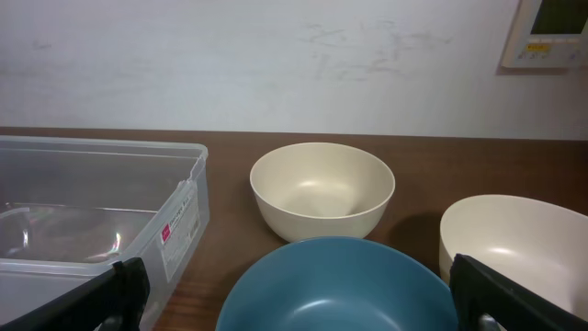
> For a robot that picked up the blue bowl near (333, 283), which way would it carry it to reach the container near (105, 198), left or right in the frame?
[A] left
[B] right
A
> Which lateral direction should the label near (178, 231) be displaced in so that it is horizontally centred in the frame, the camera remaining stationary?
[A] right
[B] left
A
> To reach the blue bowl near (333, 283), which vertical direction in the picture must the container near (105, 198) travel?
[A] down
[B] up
A
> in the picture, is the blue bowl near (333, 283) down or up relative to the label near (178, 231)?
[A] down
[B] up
A
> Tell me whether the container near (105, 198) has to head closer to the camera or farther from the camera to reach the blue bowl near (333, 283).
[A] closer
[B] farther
A
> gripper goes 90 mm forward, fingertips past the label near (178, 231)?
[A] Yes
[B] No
B
